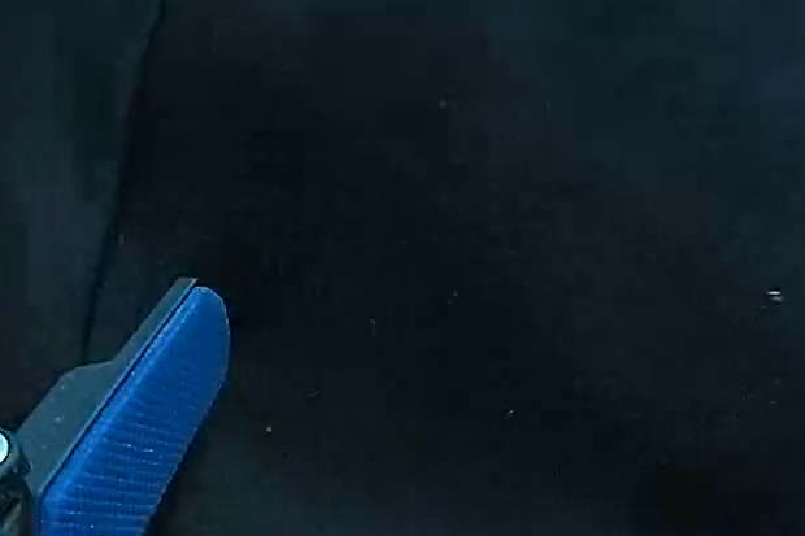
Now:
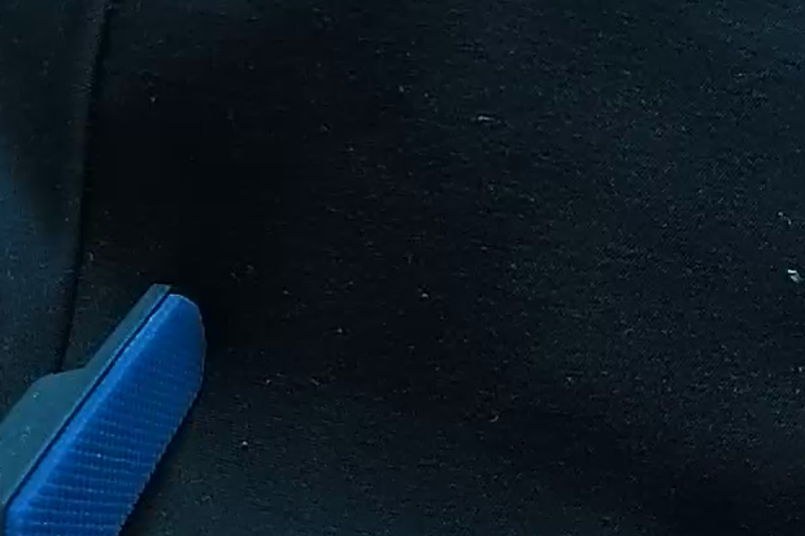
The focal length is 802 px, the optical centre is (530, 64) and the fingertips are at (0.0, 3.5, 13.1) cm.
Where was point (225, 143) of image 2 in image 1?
[270, 133]
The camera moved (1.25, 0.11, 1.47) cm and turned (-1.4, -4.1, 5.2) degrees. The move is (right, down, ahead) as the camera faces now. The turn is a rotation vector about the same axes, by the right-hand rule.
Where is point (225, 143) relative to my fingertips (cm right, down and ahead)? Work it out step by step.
In image 1: (270, 133)
Lens distortion: large, but it mostly cancels out here
Without the rotation = (270, 133) rotated by (1.4, 4.1, -5.2) degrees = (339, 132)
Shift in x = 339 - 225 = 114 px
Pixels from centre = 339 - 530 = -191 px
Depth = (focal length * move right - pixels from centre * move ahead) / shift = (802 * 1.25 - (-191) * 1.47) / 114 = (1002.5 - (-280.77)) / 114 = 1283.27 / 114 = 11.3 cm
Right of the camera ~ -4.5 cm
Down from the camera ~ 1.2 cm
From the fingertips = (right, down, depth) - fingertips = (-4.5, 1.2, 11.3) - (0.0, 3.5, 13.1) = (-4.5, -2.3, -1.8) cm
Is that point where the fingertips would close? no
